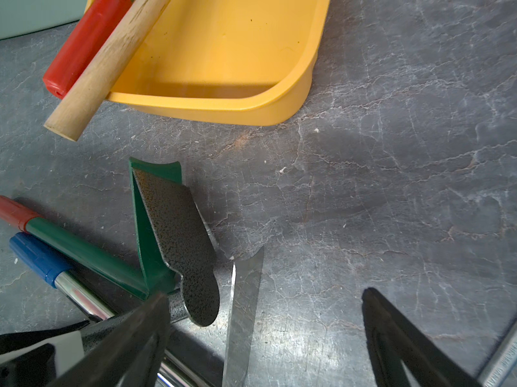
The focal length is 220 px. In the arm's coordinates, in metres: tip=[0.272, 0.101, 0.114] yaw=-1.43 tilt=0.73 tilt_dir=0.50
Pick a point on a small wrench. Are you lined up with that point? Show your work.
Small wrench: at (512, 350)
Where the gripper would land if it went straight down: (300, 273)
Gap right in the picture ≈ 0.140 m
Gap up in the picture ≈ -0.038 m
Picture right, in the arm's axes = (cos(yaw), sin(yaw)) = (cos(-1.43), sin(-1.43)) = (0.140, -0.990)
Picture up, in the arm's axes = (-sin(yaw), cos(yaw)) = (0.990, 0.140)
Move = gap right × picture right + gap up × picture up = 0.140 × (0.140, -0.990) + (-0.038) × (0.990, 0.140) = (-0.018, -0.144) m
New position = tip + move = (0.272, 0.101) + (-0.018, -0.144) = (0.254, -0.043) m
Length of the move = √((-0.018)² + (-0.144)²) = 0.145 m
Lined up (within 0.02 m)? 0.145 ≥ 0.02, so no
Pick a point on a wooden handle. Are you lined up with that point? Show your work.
Wooden handle: at (73, 113)
Where the gripper would land if it went straight down: (300, 273)
Gap right in the picture ≈ -0.167 m
Gap up in the picture ≈ 0.121 m
Picture right, in the arm's axes = (cos(yaw), sin(yaw)) = (cos(-1.43), sin(-1.43)) = (0.140, -0.990)
Picture up, in the arm's axes = (-sin(yaw), cos(yaw)) = (0.990, 0.140)
Move = gap right × picture right + gap up × picture up = -0.167 × (0.140, -0.990) + 0.121 × (0.990, 0.140) = (0.096, 0.182) m
New position = tip + move = (0.272, 0.101) + (0.096, 0.182) = (0.368, 0.283) m
Length of the move = √(0.096² + 0.182²) = 0.206 m
Lined up (within 0.02 m)? 0.206 ≥ 0.02, so no
